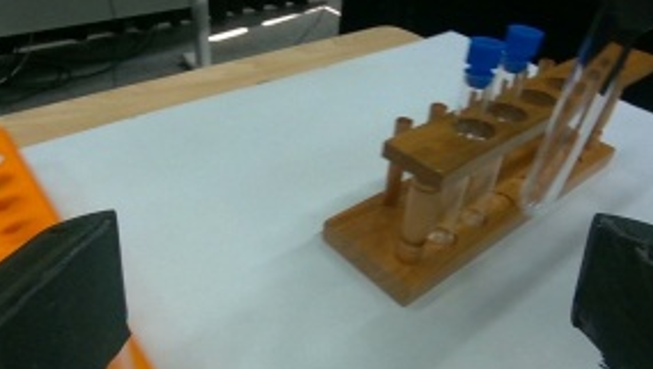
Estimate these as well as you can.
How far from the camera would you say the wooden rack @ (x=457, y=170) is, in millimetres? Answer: Approx. 221 mm
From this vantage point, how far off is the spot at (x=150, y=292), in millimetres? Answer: Approx. 256 mm
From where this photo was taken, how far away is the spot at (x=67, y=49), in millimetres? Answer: Approx. 1979 mm
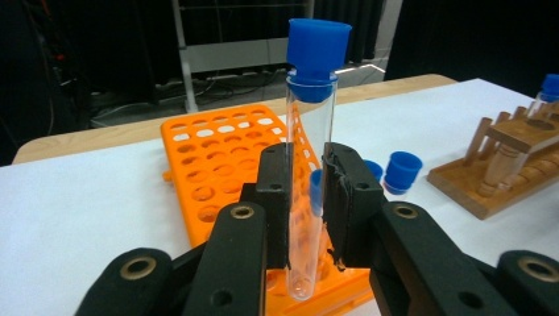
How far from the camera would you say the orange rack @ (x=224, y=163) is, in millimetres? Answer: Approx. 253 mm
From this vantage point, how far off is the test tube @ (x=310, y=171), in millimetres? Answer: Approx. 79 mm
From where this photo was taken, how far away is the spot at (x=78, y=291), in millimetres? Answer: Approx. 204 mm
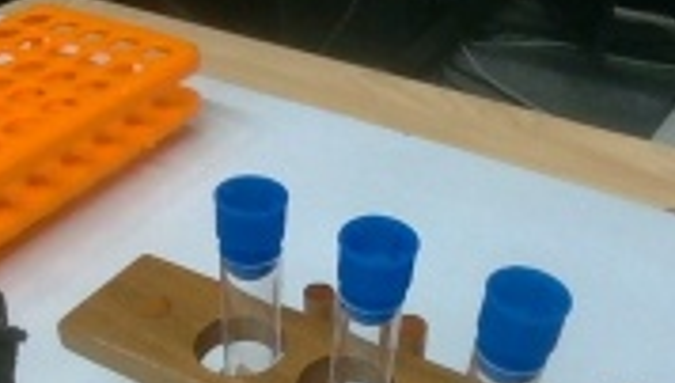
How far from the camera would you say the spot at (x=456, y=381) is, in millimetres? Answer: Approx. 188 mm
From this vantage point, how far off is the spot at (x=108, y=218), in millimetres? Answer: Approx. 395 mm
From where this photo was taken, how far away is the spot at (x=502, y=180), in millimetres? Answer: Approx. 418 mm
